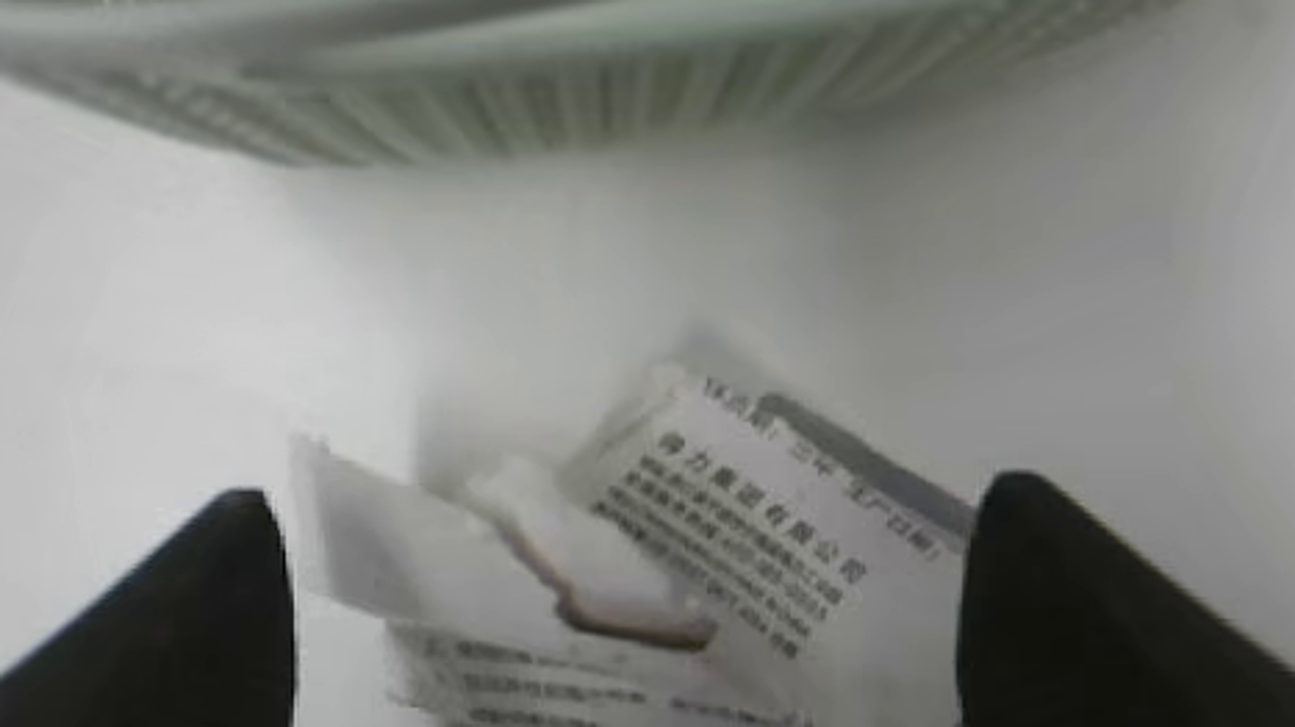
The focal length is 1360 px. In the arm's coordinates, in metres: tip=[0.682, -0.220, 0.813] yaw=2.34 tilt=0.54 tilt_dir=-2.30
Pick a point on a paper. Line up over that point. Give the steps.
Paper: at (694, 592)
Spot straight below the gripper: (639, 559)
Offset right in the image ≈ 0.006 m
Offset up in the image ≈ -0.005 m
Image right, in the arm's axes = (cos(yaw), sin(yaw)) = (cos(2.34), sin(2.34)) = (-0.696, 0.718)
Image up, in the arm's axes = (-sin(yaw), cos(yaw)) = (-0.718, -0.696)
Move = offset right * image right + offset up * image up = 0.006 * (-0.696, 0.718) + (-0.005) * (-0.718, -0.696) = (-0.001, 0.008) m
Target = tip + move = (0.682, -0.220) + (-0.001, 0.008) = (0.681, -0.212) m
Length of the move = sqrt((-0.001)^2 + 0.008^2) = 0.008 m
Lined up already (within 0.02 m)? 0.008 < 0.02, so yes
